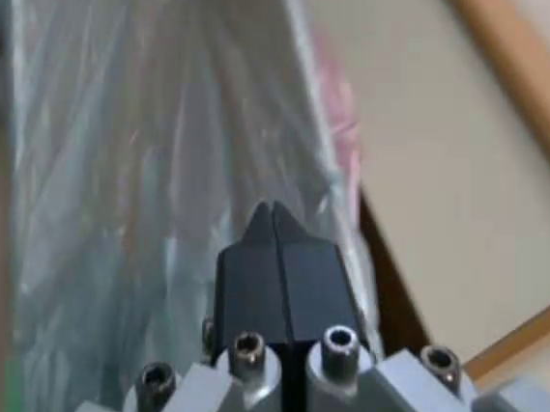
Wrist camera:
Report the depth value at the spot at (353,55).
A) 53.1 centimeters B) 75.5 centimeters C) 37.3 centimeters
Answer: A
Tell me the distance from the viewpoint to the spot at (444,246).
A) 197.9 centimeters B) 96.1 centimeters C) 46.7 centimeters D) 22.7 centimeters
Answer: C
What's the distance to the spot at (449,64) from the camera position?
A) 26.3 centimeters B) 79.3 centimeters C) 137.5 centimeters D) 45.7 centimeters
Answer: D
